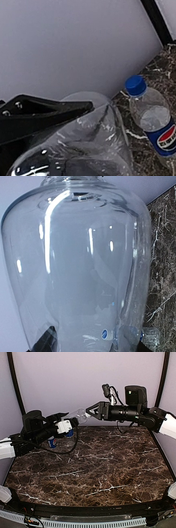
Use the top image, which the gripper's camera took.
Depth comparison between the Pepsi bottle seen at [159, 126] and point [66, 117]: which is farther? Pepsi bottle seen at [159, 126]
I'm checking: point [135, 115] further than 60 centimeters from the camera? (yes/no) No
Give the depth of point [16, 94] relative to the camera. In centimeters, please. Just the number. 71
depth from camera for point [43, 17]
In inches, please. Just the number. 27
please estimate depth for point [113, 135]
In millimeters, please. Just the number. 170
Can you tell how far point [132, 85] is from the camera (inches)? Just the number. 16
